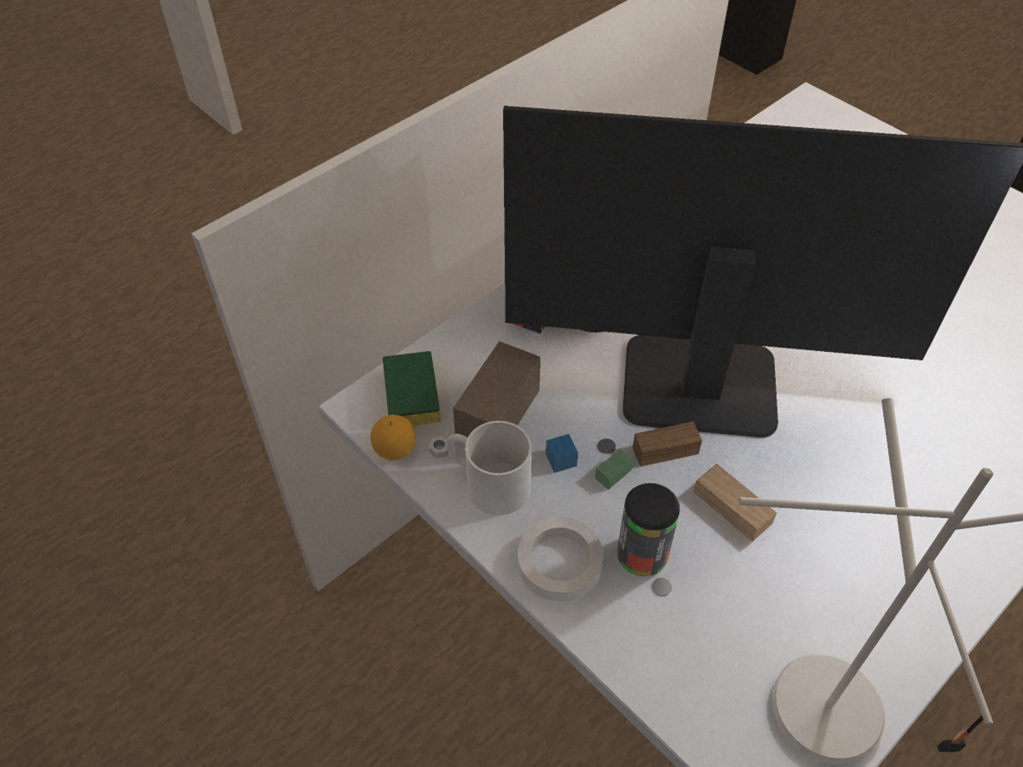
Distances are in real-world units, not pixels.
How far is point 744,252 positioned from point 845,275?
0.443 ft

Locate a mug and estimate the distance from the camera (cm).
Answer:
[496,456], 132.5 cm

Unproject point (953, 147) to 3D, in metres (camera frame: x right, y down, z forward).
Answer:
(0.482, -0.257, 1.057)

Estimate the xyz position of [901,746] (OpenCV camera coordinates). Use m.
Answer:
(0.791, 0.738, 1.965)

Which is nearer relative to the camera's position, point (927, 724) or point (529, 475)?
point (529, 475)

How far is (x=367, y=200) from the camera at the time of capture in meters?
1.555

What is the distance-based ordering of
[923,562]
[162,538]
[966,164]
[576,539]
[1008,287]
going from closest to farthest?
[923,562] → [966,164] → [576,539] → [1008,287] → [162,538]

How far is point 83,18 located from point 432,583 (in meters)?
2.794

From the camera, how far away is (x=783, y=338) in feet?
4.334

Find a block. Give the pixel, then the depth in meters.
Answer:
[614, 469], 1.305 meters

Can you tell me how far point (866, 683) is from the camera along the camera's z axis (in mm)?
1128

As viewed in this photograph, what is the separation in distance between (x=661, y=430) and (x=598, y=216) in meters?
0.321

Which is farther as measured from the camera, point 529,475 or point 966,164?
point 529,475

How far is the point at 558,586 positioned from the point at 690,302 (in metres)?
0.412

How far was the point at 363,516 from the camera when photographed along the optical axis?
213.5cm

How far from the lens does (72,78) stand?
11.320 feet

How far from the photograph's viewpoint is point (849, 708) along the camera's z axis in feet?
3.639

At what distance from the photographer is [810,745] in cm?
108.3

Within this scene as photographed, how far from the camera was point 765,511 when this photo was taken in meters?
1.256
